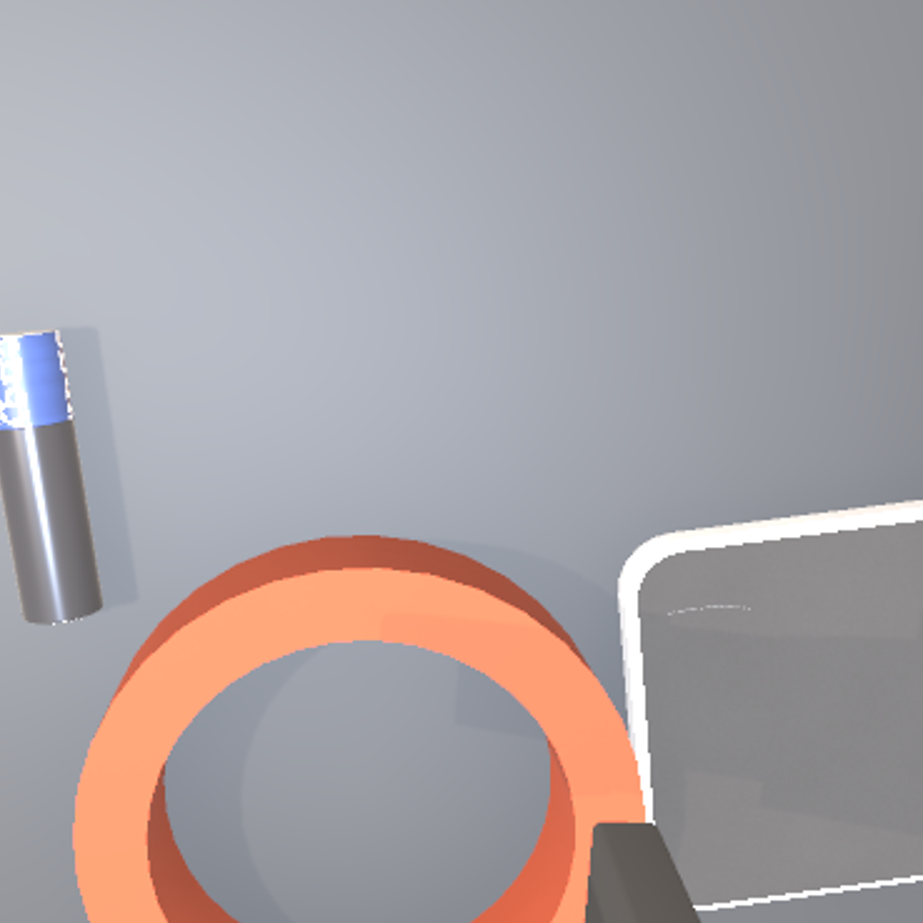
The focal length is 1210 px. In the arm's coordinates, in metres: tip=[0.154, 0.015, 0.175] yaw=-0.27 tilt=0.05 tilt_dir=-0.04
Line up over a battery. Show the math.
Battery: at (38, 474)
Going straight down, the gripper lands at: (293, 614)
Gap right in the picture ≈ -0.043 m
Gap up in the picture ≈ 0.029 m
Picture right, in the arm's axes = (cos(yaw), sin(yaw)) = (cos(-0.27), sin(-0.27)) = (0.964, -0.267)
Picture up, in the arm's axes = (-sin(yaw), cos(yaw)) = (0.267, 0.964)
Move = gap right × picture right + gap up × picture up = -0.043 × (0.964, -0.267) + 0.029 × (0.267, 0.964) = (-0.034, 0.039) m
New position = tip + move = (0.154, 0.015) + (-0.034, 0.039) = (0.120, 0.054) m
Length of the move = √((-0.034)² + 0.039²) = 0.052 m
Already lined up (within 0.02 m)? 0.052 ≥ 0.02, so no
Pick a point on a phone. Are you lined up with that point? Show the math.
Phone: at (916, 686)
Going straight down, the gripper lands at: (293, 614)
Gap right in the picture ≈ 0.119 m
Gap up in the picture ≈ -0.009 m
Picture right, in the arm's axes = (cos(yaw), sin(yaw)) = (cos(-0.27), sin(-0.27)) = (0.964, -0.267)
Picture up, in the arm's axes = (-sin(yaw), cos(yaw)) = (0.267, 0.964)
Move = gap right × picture right + gap up × picture up = 0.119 × (0.964, -0.267) + (-0.009) × (0.267, 0.964) = (0.112, -0.040) m
New position = tip + move = (0.154, 0.015) + (0.112, -0.040) = (0.266, -0.025) m
Length of the move = √(0.112² + (-0.040)²) = 0.119 m
Lined up (within 0.02 m)? 0.119 ≥ 0.02, so no
